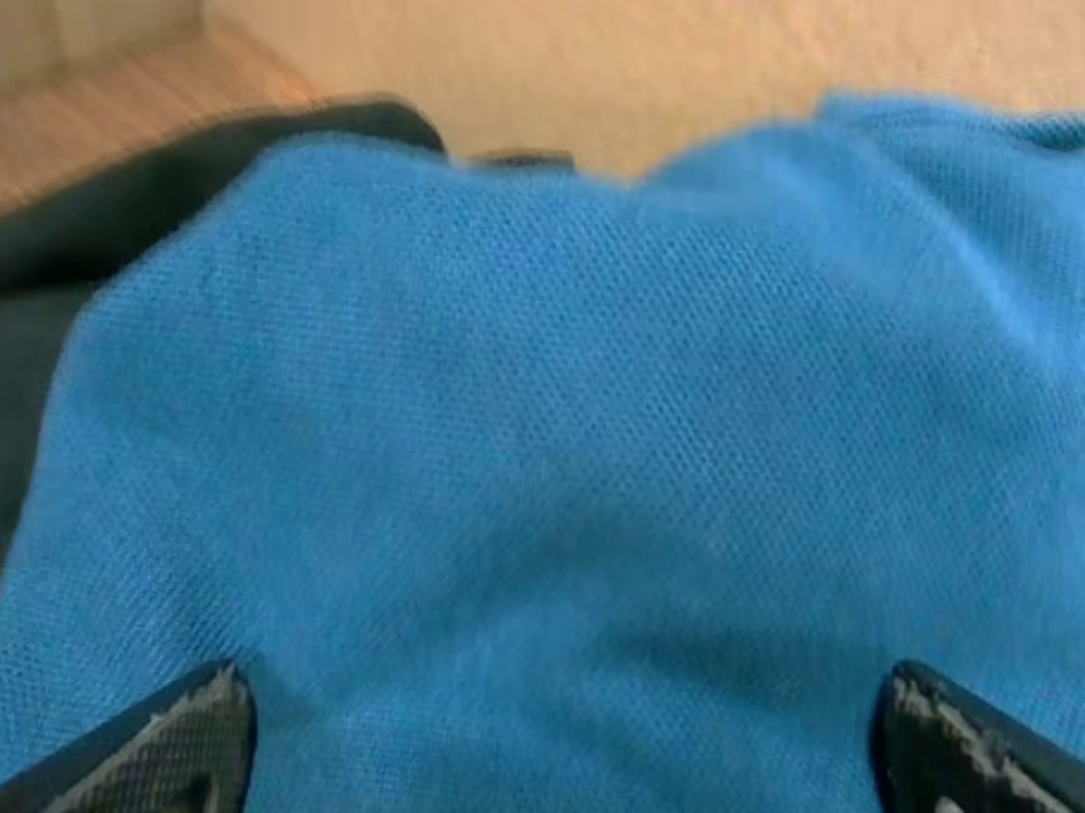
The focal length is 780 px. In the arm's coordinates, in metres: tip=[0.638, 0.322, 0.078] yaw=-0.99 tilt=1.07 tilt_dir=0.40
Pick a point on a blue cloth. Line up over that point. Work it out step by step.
Blue cloth: pixel (640, 473)
Going straight down, the gripper lands at: (564, 700)
Error right in the picture ~ 0.002 m
Error up in the picture ~ 0.021 m
Picture right, in the arm's axes = (cos(yaw), sin(yaw)) = (cos(-0.99), sin(-0.99)) = (0.549, -0.836)
Picture up, in the arm's axes = (-sin(yaw), cos(yaw)) = (0.836, 0.549)
Move = error right * picture right + error up * picture up = 0.002 * (0.549, -0.836) + 0.021 * (0.836, 0.549) = (0.019, 0.010) m
Goal = tip + move = (0.638, 0.322) + (0.019, 0.010) = (0.657, 0.332) m
Length of the move = sqrt(0.019**2 + 0.010**2) = 0.021 m
Lined up to begin with (within 0.02 m)? 0.021 >= 0.02, so no
